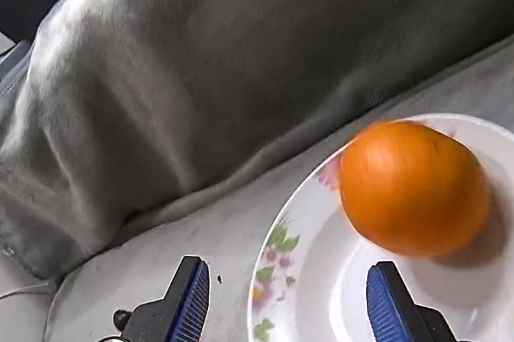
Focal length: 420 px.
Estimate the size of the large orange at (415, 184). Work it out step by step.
Physical span ≈ 5.9 cm
Opposite edges: (415, 122), (415, 256)
Apparent span = 256 - 122 = 134 px
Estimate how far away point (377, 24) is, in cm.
25.8
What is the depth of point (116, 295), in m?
0.42
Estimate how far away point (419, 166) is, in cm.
16.5
